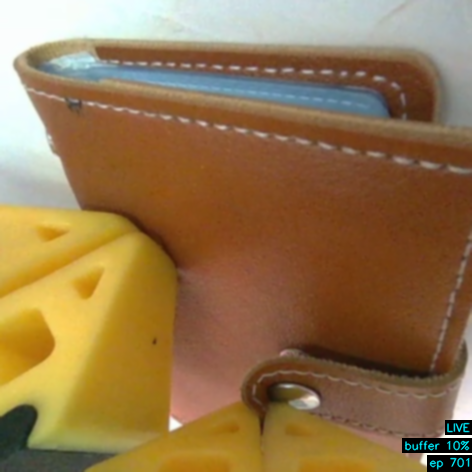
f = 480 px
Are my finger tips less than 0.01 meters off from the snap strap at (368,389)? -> no
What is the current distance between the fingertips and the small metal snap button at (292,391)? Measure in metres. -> ~0.013 meters
